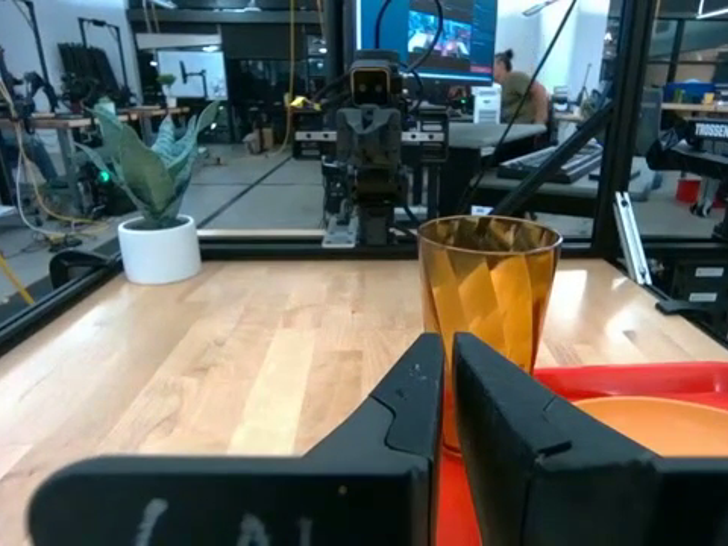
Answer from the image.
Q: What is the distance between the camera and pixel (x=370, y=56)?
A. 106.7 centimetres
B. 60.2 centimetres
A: B
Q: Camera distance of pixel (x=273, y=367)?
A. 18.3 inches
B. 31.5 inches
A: A
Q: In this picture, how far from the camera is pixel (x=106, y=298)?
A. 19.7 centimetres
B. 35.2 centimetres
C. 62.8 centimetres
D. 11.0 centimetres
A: C
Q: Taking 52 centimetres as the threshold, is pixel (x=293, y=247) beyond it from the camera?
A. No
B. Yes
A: B
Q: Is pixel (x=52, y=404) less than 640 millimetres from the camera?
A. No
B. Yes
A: B
